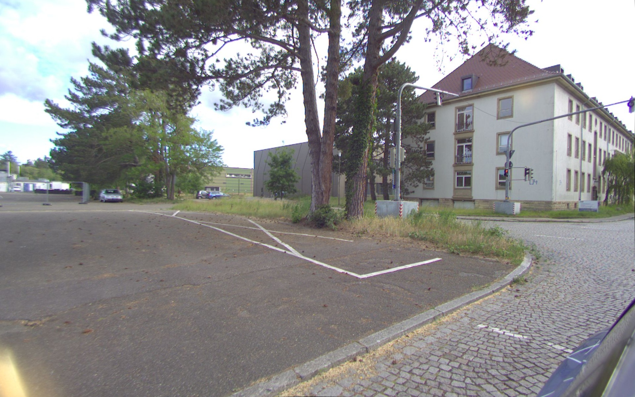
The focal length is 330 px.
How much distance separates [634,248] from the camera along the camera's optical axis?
9.39m

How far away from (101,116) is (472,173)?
46386 millimetres

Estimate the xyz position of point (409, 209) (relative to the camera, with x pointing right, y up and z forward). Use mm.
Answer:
(4253, -614, 14549)

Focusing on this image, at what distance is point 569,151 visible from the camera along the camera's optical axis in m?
32.4

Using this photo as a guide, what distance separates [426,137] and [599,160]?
2425cm

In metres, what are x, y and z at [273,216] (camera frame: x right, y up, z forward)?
(-1.78, -0.91, 14.49)

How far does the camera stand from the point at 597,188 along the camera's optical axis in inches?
1634

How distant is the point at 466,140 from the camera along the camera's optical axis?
39.0 meters

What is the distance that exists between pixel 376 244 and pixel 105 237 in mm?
6906

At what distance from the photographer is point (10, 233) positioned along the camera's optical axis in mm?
8227

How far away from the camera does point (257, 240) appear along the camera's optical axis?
8821 mm

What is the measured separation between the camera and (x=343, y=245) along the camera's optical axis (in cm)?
832

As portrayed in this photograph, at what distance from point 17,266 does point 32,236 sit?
3.12 metres

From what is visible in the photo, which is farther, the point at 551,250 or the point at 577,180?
the point at 577,180

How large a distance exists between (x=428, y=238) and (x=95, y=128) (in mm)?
44265

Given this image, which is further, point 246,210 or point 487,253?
point 246,210

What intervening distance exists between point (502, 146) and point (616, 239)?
82.4ft

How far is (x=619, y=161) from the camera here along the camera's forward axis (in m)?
40.1

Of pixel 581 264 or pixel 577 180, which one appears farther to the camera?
pixel 577 180

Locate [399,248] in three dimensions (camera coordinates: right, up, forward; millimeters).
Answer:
(2122, -1278, 8058)

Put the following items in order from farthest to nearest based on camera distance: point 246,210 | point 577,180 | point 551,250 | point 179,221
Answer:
1. point 577,180
2. point 246,210
3. point 179,221
4. point 551,250

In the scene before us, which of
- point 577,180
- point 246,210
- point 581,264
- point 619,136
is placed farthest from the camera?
point 619,136

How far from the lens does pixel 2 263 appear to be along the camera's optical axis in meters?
5.61
